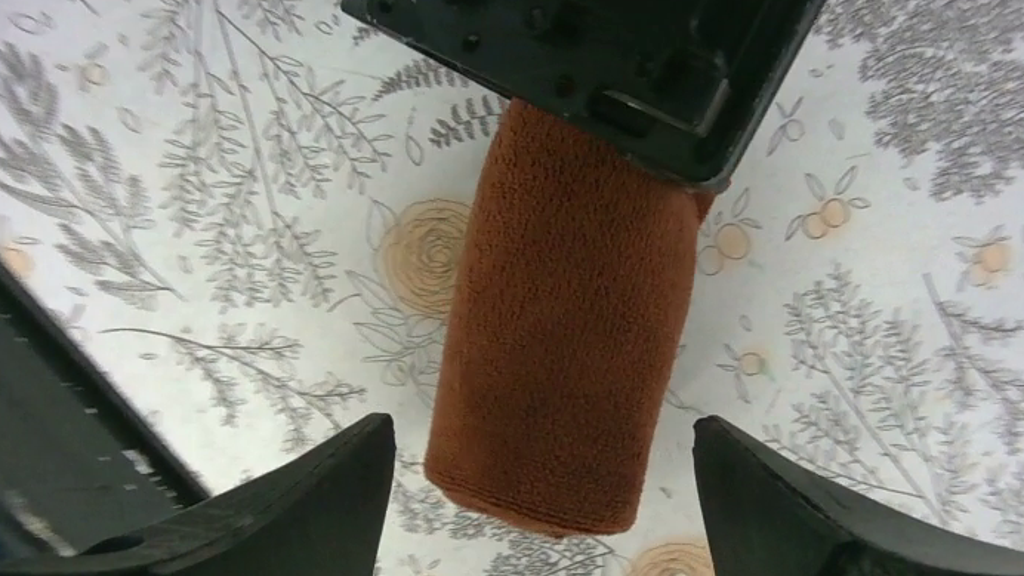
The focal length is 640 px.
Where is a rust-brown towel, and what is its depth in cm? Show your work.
Pixel: (573, 292)
Endpoints: (454, 298), (675, 353)
Apparent size = √((675 − 454)² + (353 − 298)²) = 228 px
Real size ≈ 6.1 cm
Distance = focal length × real size / apparent size = 640 × 6.1 / 228 = 17.1 cm
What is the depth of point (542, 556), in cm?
23.2
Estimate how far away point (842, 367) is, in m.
0.228
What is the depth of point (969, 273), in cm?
22.6
